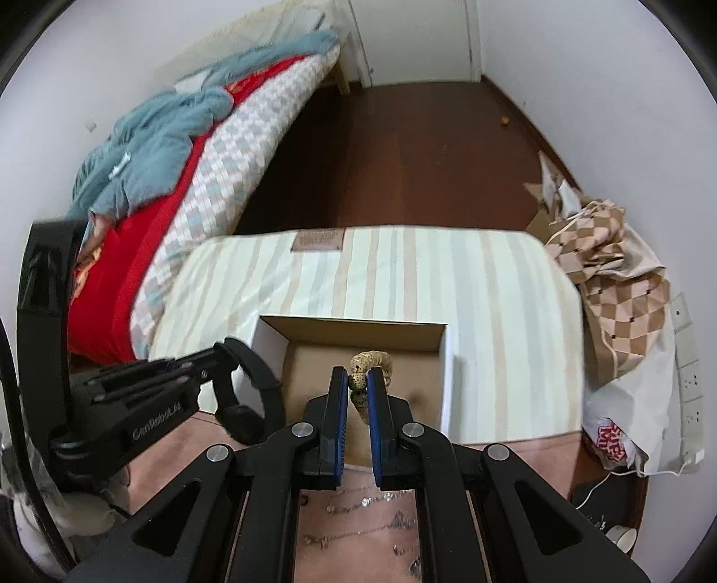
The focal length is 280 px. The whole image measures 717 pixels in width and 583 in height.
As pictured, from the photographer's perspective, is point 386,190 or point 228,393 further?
point 386,190

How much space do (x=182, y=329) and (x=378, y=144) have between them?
1247mm

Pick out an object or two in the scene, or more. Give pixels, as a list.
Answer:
- tan beaded bracelet (373, 361)

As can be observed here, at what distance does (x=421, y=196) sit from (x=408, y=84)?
1364mm

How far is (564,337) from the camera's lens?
239 millimetres

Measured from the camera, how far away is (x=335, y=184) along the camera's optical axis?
1112 millimetres

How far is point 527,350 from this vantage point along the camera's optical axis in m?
0.248

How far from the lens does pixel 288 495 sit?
49 mm

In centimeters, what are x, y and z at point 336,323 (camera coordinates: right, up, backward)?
(-1.8, -1.7, -24.9)

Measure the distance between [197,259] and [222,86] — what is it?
1.544 metres

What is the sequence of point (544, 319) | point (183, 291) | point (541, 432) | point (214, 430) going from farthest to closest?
1. point (183, 291)
2. point (214, 430)
3. point (544, 319)
4. point (541, 432)

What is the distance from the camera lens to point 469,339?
27.0 centimetres

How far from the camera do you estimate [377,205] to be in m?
1.010

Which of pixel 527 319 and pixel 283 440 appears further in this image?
pixel 527 319

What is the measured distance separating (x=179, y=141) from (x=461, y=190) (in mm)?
976

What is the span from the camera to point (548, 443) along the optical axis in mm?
201

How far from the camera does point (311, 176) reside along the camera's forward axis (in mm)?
1181

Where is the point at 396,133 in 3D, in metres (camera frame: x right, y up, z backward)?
(0.204, 0.886, -1.225)
